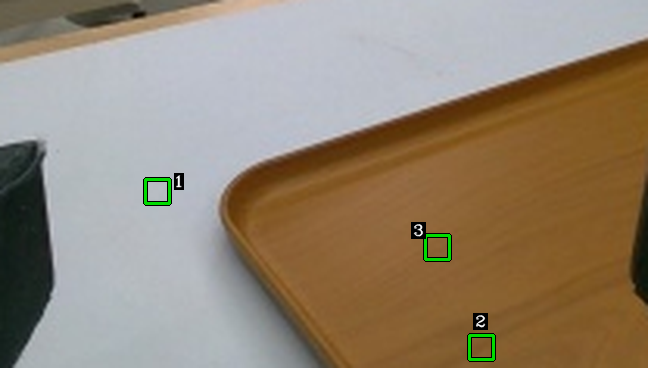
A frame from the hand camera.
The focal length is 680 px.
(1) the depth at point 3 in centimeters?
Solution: 24.9cm
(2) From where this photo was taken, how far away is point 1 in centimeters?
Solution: 28.9cm
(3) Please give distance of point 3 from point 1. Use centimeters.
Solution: 12.1cm
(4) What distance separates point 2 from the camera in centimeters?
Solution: 21.0cm
